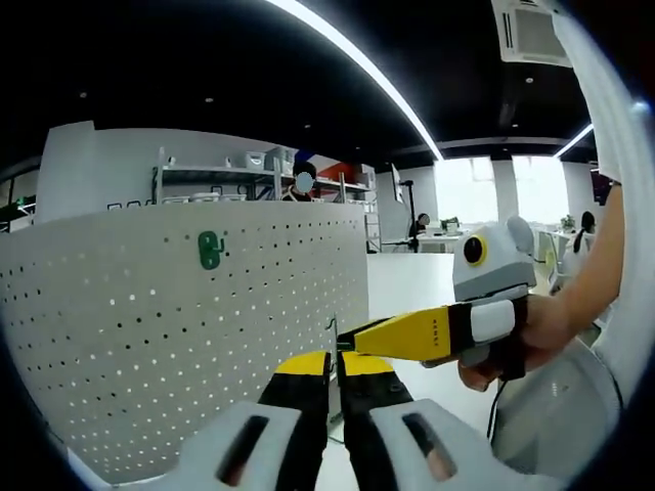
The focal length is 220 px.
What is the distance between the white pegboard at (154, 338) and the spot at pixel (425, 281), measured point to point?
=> about 1.132 m
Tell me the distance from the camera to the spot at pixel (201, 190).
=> about 2.331 m
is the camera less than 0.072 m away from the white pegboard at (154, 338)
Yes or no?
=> no
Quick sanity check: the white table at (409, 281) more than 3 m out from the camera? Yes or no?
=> no
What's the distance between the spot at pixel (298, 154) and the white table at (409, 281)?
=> about 3.268 m
